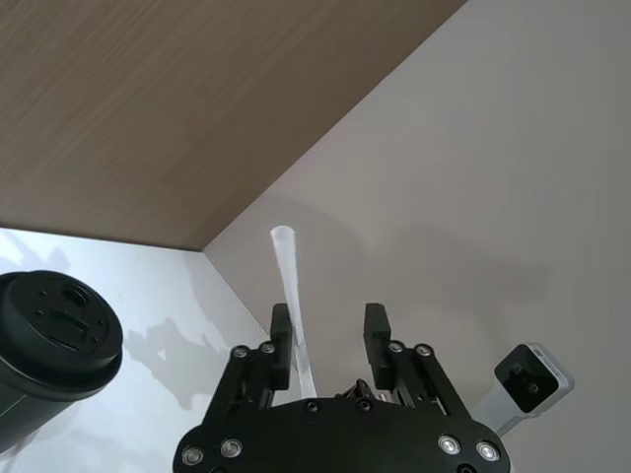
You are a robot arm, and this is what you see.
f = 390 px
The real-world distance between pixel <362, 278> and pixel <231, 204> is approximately 0.29 metres.
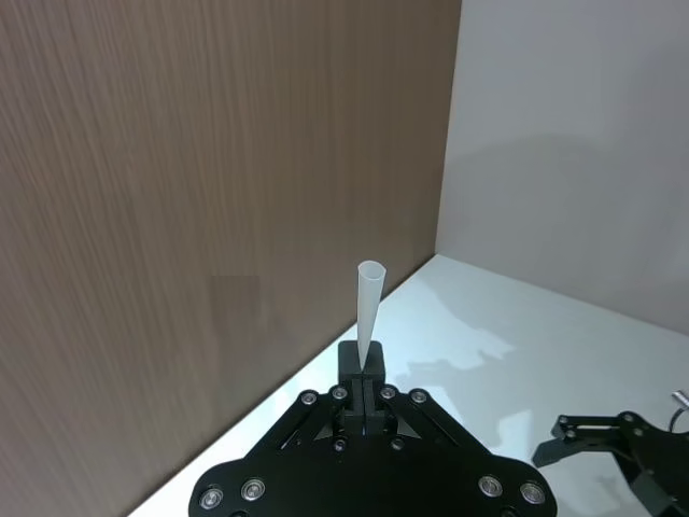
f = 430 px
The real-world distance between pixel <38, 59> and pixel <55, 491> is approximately 0.33 metres.
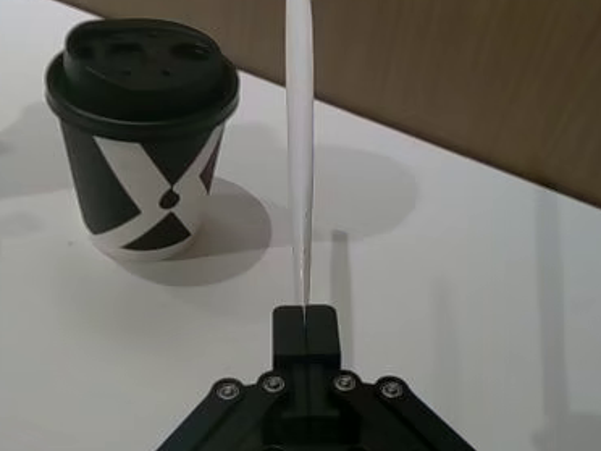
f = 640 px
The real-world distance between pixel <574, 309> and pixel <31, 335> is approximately 0.27 metres.
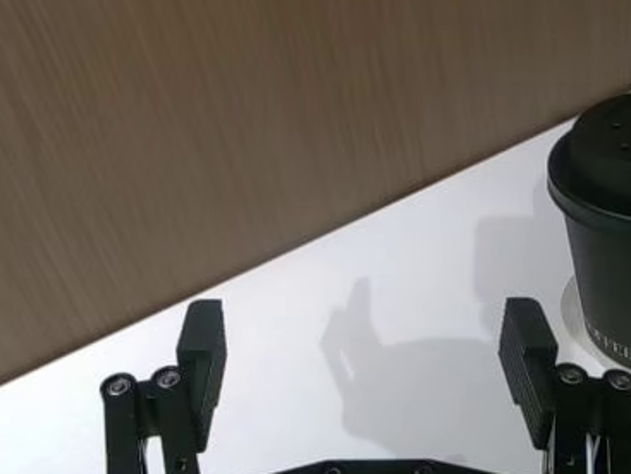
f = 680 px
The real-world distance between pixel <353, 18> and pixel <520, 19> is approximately 0.12 metres.
